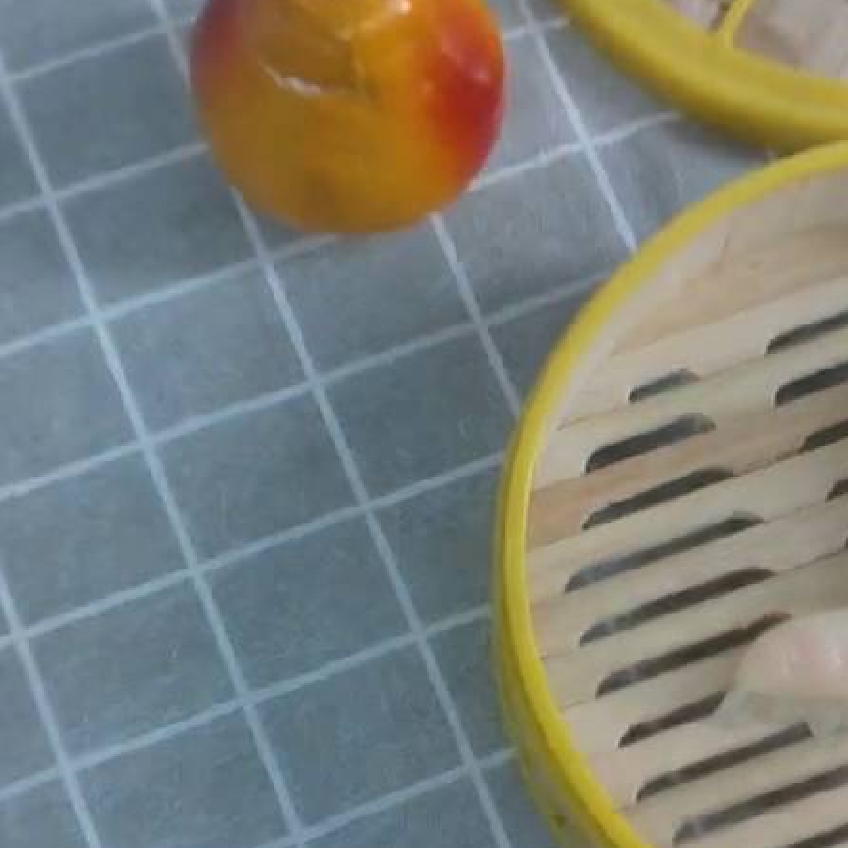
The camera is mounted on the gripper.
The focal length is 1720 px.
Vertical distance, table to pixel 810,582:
32 millimetres
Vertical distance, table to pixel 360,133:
60 millimetres
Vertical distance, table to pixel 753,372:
30 millimetres
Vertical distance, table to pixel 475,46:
54 millimetres
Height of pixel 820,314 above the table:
28 millimetres
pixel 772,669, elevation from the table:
40 millimetres
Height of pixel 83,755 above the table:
0 millimetres
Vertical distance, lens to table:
438 millimetres
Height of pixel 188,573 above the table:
0 millimetres
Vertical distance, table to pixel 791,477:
30 millimetres
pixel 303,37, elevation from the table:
79 millimetres
